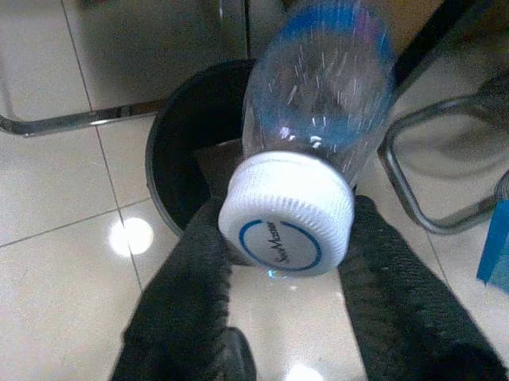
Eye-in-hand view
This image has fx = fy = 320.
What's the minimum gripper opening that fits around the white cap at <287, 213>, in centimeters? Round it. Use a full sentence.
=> For the white cap at <287, 213>, the width is 3 cm.
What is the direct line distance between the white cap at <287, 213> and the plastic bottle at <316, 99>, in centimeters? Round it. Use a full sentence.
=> A straight line from the white cap at <287, 213> to the plastic bottle at <316, 99> would be 4 cm long.
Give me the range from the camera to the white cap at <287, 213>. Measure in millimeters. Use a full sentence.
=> The depth of the white cap at <287, 213> is 64 mm.
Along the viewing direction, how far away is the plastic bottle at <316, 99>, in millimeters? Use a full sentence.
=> The plastic bottle at <316, 99> appears at a camera distance of 90 mm.
